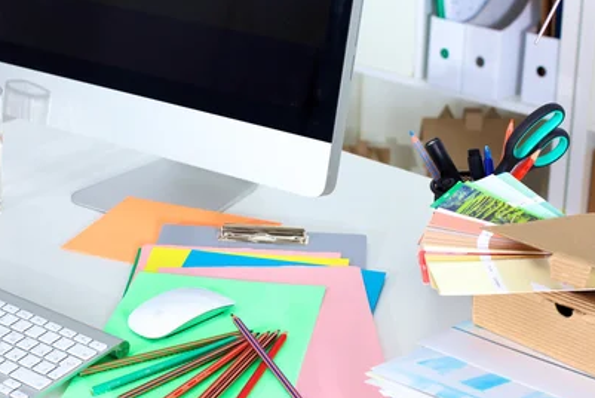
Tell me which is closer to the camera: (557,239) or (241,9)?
(557,239)

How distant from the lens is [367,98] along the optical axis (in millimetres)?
3142

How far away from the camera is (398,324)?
3.82 ft

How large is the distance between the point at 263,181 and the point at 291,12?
0.19 m

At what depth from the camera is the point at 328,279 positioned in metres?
1.24

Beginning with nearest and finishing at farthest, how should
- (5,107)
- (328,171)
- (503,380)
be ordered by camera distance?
(503,380), (328,171), (5,107)

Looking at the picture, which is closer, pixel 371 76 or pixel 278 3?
pixel 278 3

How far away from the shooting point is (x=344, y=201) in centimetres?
147

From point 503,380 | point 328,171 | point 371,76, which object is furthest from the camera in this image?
point 371,76

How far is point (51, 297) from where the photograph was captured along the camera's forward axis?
1225 millimetres

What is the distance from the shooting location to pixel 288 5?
4.15ft

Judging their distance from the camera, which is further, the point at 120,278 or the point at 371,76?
the point at 371,76

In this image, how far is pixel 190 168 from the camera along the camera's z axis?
1.57 metres

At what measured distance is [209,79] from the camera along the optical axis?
1327 millimetres

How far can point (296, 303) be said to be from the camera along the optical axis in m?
1.18

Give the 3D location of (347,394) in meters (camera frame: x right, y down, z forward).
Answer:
(0.05, 0.18, 1.03)

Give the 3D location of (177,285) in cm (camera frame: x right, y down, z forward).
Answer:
(-13, 9, 122)

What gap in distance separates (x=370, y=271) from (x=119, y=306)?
0.93 ft

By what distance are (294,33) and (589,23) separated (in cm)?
123

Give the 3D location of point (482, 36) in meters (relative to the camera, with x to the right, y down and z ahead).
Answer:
(0.41, -0.36, 2.52)

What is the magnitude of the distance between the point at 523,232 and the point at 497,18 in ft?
5.50

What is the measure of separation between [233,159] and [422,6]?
1.41 metres

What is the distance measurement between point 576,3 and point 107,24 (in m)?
1.24
